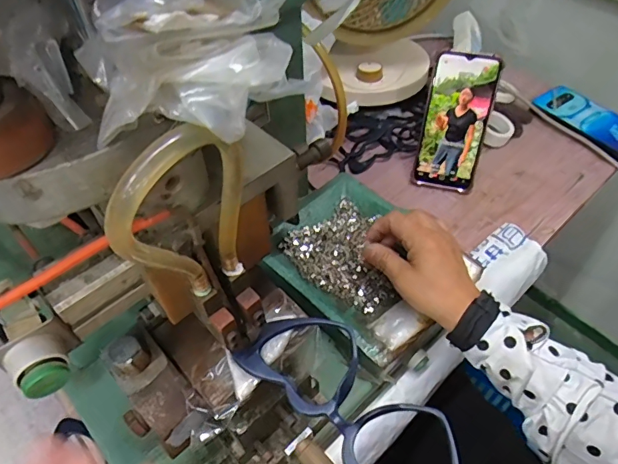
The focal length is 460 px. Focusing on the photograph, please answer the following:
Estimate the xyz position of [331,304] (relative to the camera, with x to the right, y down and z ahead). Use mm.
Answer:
(21, 67, 427)

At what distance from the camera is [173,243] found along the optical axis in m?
0.20

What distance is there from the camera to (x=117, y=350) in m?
0.26

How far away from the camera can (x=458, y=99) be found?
1.846ft

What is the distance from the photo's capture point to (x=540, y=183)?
2.069ft

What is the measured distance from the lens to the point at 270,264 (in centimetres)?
46.0

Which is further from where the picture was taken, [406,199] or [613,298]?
[613,298]

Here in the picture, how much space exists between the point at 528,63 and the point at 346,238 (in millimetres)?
795

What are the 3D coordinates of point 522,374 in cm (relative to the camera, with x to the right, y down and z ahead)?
(16.4, 11.0, 35.3)

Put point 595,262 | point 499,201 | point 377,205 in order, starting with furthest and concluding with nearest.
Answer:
point 595,262 → point 499,201 → point 377,205

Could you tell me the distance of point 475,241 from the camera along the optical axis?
1.862ft

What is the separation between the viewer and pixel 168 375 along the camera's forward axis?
0.882 ft

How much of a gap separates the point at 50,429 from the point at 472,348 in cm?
39.2

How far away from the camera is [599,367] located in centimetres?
36.5

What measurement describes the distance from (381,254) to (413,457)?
12.01 inches

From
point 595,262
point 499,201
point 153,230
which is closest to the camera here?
point 153,230

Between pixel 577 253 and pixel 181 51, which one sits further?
pixel 577 253

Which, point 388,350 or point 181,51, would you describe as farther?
point 388,350

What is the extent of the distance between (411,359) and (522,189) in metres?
0.32

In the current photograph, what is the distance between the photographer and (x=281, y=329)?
0.915 ft

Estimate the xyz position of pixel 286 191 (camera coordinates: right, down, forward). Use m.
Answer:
(-0.012, -0.022, 0.244)

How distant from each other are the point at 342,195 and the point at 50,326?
365 mm

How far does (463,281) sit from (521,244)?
20.9 centimetres
